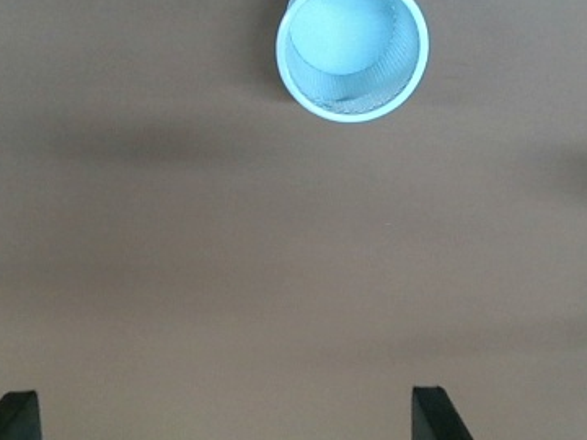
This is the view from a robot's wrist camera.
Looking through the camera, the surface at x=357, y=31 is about 0.455m away.
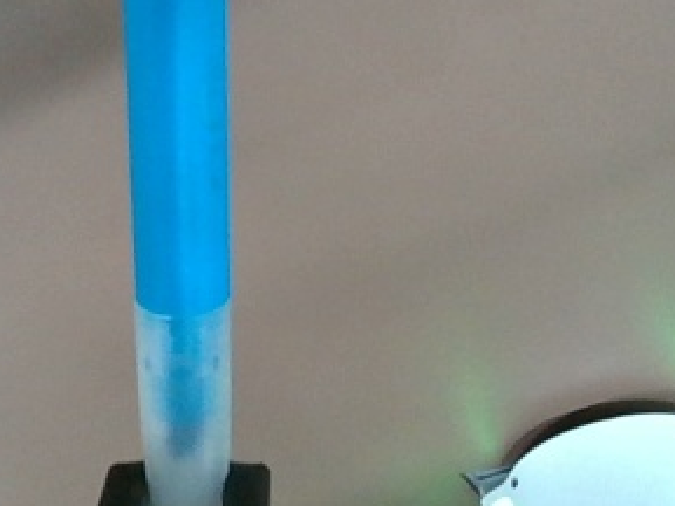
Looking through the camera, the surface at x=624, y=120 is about 0.422m away.
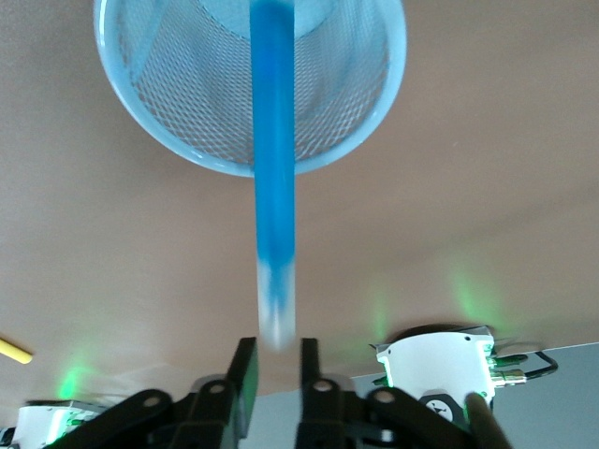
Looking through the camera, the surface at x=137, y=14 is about 0.120m away.
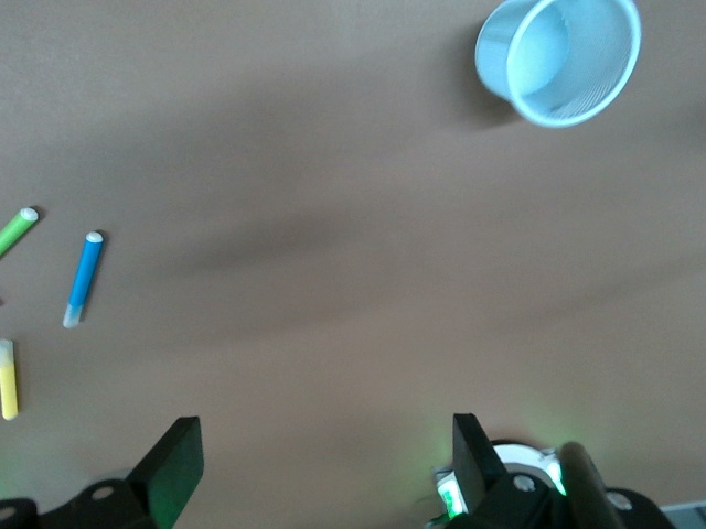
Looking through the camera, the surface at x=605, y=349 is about 0.541m away.
